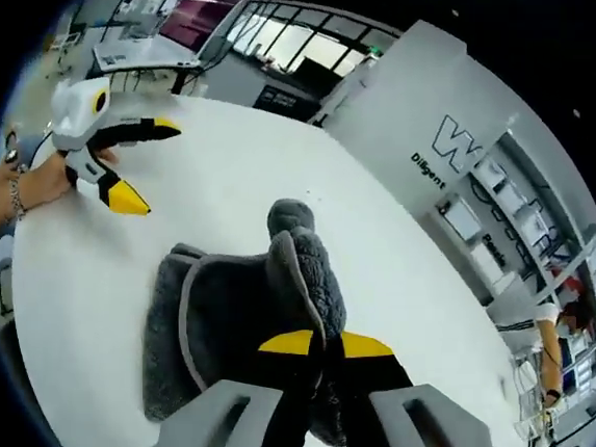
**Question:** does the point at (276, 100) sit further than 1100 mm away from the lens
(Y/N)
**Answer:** Y

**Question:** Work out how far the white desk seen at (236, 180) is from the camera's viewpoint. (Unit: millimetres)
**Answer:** 394

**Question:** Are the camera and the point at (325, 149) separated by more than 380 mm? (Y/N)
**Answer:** Y

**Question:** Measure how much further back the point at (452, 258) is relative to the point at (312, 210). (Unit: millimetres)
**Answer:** 1557

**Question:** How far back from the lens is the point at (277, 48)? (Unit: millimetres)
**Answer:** 3845

